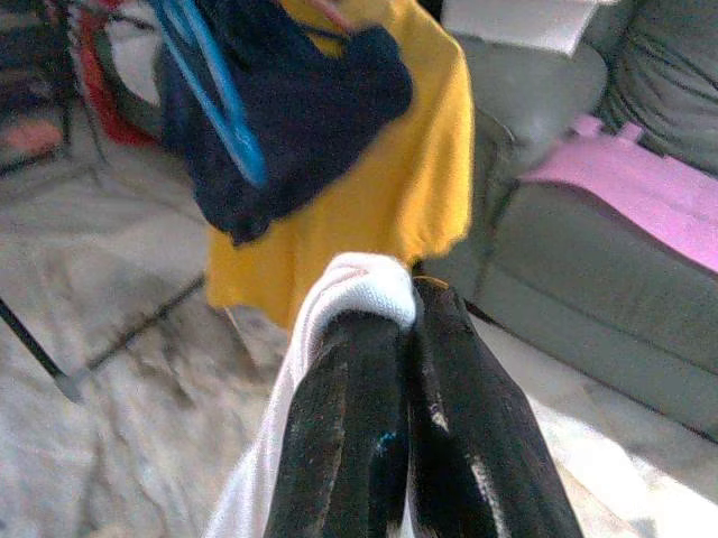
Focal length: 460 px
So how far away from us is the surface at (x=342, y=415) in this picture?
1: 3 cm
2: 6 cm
2
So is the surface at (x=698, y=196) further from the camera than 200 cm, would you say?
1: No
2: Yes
1
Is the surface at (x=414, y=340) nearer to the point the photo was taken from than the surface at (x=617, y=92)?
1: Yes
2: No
1
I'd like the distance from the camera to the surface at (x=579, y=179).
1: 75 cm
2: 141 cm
1
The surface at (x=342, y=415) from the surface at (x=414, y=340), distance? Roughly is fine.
2 cm
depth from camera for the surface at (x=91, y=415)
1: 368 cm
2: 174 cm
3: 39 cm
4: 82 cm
4
